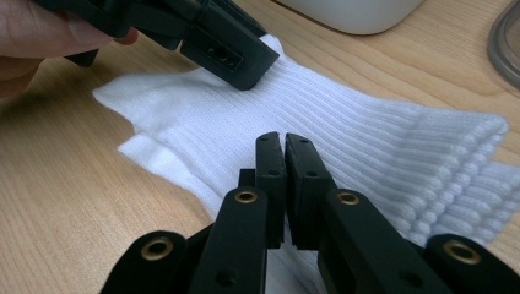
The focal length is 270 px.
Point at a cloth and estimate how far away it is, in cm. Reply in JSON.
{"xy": [405, 151], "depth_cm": 10.0}
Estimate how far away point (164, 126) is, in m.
0.136
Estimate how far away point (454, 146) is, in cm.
9.0
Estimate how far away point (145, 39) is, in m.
0.175
